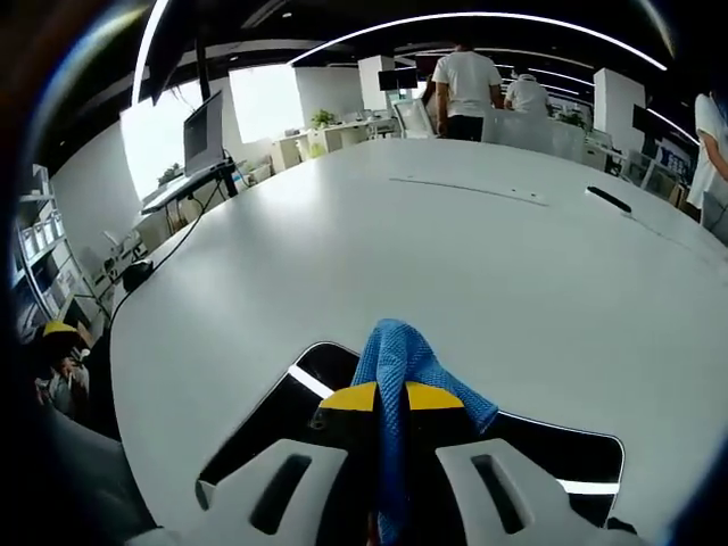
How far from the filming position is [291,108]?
13.015 feet

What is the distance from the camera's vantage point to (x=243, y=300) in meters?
0.215

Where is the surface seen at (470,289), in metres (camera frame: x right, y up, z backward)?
(0.078, -0.011, -0.188)

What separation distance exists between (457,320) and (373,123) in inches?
168.94

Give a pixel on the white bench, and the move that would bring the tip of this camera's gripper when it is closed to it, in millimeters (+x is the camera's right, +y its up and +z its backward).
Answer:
[454,263], offset (62, 67, -89)

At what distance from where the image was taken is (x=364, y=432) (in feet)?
0.224

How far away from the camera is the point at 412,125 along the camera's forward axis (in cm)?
182.9

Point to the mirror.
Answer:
[569, 446]

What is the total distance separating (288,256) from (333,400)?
211 mm

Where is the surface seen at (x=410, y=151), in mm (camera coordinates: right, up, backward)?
(105, 382, -666)

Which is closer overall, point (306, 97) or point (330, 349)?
point (330, 349)

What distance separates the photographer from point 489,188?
14.28 inches

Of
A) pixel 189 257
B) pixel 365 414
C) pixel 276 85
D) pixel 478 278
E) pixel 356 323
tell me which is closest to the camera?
pixel 365 414

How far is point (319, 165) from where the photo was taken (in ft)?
2.233

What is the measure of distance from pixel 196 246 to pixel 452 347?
0.453 metres

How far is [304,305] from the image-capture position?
19.9cm

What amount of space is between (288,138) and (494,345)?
4768mm

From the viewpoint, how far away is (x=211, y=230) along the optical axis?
40.5cm

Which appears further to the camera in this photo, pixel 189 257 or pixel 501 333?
pixel 189 257
